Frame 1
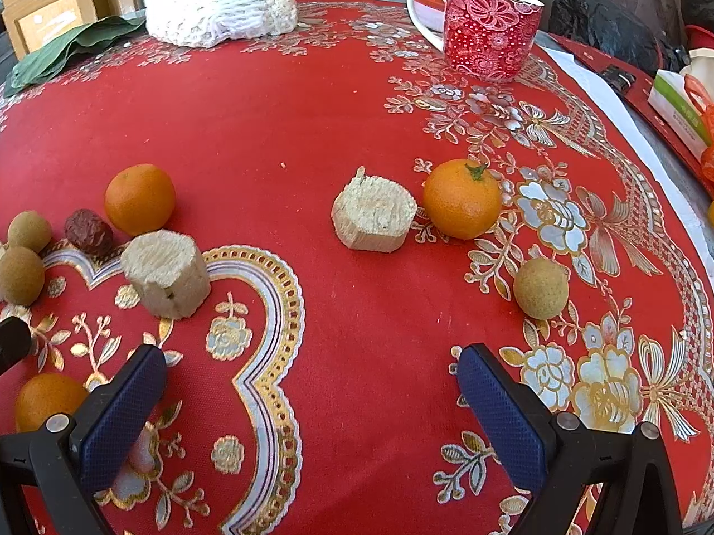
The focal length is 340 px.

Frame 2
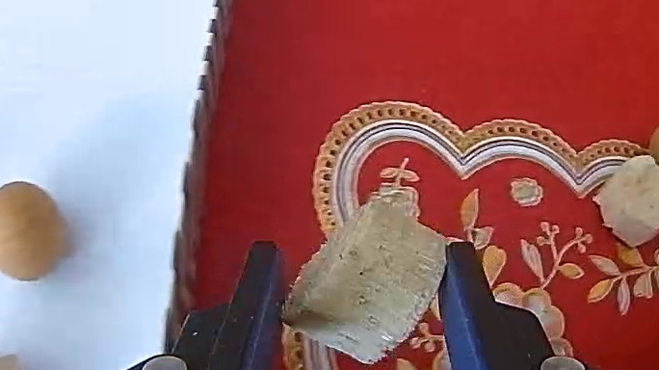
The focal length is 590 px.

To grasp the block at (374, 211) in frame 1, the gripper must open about 1.2 inches.
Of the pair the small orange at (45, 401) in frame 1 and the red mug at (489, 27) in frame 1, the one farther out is the red mug.
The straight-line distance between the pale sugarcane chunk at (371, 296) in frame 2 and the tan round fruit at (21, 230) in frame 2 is 4.0 inches.
